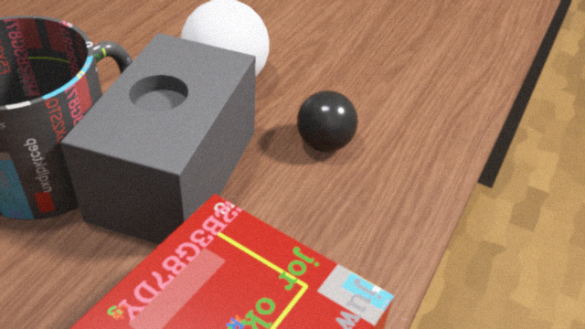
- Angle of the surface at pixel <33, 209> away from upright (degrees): 2
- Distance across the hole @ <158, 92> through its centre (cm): 3.5
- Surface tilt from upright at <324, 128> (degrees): 27
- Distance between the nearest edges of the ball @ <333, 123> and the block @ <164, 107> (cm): 3.0
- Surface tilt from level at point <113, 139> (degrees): 0
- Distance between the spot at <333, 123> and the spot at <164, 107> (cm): 11.0
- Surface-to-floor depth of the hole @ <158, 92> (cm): 1.2
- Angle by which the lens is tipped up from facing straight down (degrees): 45
